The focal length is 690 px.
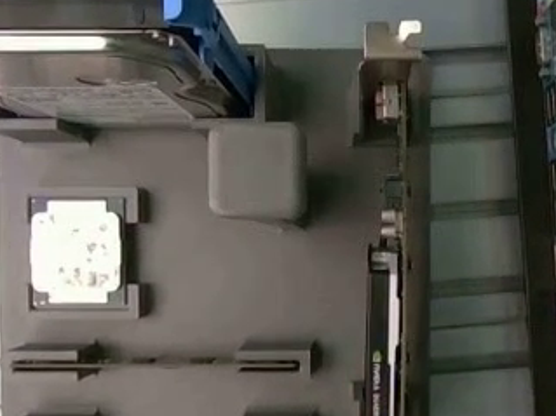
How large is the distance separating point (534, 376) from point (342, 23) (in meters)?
0.204

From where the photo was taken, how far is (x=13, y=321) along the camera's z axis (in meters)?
0.362

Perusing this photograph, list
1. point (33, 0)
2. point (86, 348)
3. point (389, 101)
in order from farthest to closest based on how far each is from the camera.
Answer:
point (86, 348), point (389, 101), point (33, 0)

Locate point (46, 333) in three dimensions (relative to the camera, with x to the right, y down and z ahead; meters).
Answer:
(-0.115, 0.063, 0.357)

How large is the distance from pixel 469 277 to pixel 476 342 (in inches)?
1.33

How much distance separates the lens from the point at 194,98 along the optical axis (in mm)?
283

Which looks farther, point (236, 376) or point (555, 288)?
point (236, 376)

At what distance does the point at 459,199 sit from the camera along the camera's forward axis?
1.135 feet

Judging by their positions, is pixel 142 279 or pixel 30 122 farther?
pixel 142 279

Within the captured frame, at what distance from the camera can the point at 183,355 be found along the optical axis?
352mm

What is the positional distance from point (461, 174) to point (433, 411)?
12.4 centimetres

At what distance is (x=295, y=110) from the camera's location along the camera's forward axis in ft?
1.155

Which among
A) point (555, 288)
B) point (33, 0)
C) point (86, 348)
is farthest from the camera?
point (86, 348)

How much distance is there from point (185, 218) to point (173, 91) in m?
0.101

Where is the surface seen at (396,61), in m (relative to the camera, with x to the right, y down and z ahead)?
(0.040, -0.049, 0.232)

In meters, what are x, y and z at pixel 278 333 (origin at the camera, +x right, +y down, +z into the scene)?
(0.001, 0.064, 0.347)

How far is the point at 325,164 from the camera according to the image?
0.349 meters

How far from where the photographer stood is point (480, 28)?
0.348m

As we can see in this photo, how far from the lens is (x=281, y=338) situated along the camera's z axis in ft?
1.139

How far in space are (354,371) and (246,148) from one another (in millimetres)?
172

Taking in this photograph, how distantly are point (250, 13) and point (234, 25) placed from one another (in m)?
0.010

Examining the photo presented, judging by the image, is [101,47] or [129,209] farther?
[129,209]

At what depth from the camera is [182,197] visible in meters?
0.356
